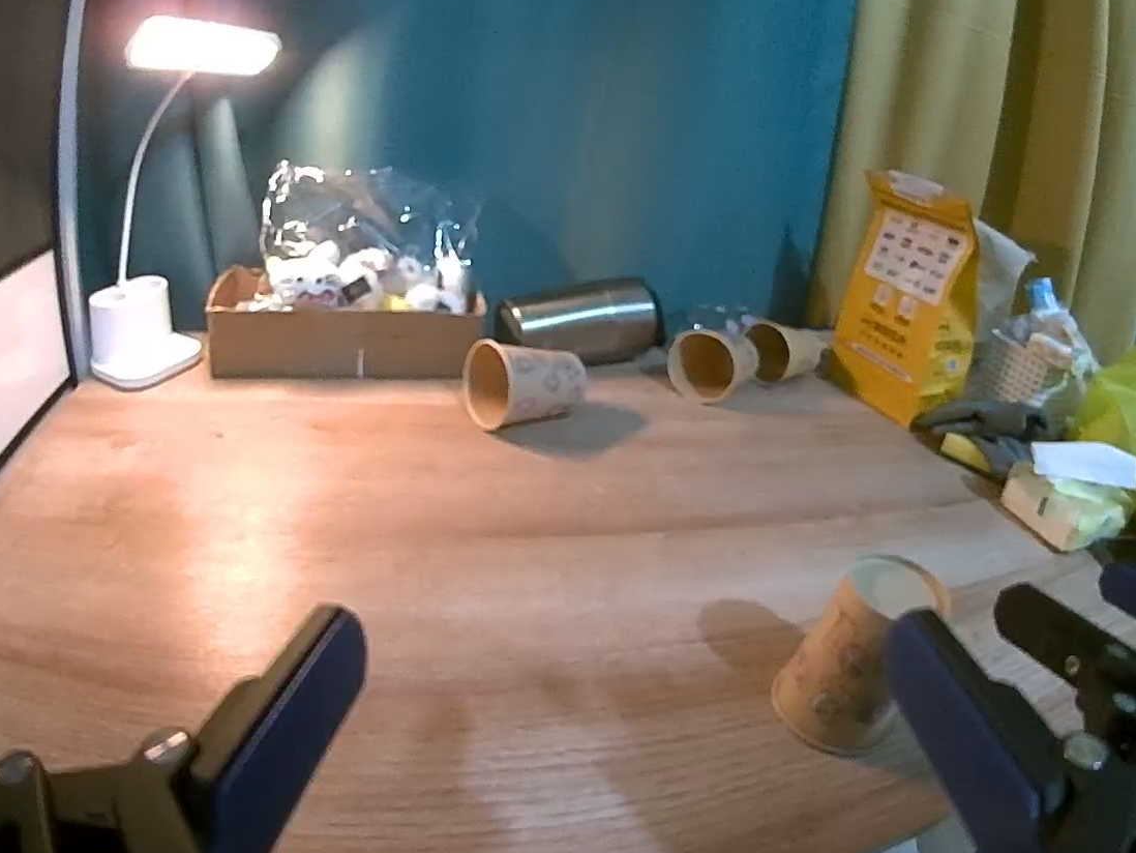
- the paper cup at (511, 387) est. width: 58 mm
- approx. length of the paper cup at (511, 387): 101 mm
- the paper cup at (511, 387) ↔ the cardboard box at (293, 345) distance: 208 mm
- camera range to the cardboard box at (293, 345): 491 mm
